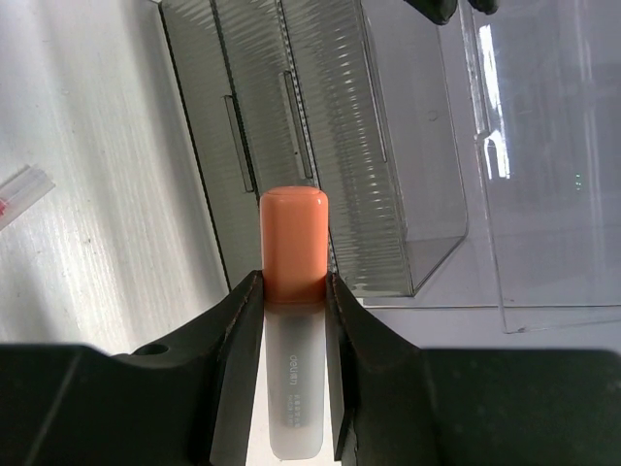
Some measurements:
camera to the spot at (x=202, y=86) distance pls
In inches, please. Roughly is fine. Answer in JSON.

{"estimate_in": 12}

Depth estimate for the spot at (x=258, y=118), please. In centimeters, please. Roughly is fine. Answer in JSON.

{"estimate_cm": 28}

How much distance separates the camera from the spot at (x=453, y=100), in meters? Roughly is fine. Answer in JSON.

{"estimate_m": 0.37}

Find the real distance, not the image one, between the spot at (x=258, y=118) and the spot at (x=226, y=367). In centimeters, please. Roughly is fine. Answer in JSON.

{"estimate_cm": 23}

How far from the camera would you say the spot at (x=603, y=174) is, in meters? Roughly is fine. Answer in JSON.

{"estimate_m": 0.34}

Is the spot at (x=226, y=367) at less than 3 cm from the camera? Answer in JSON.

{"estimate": false}

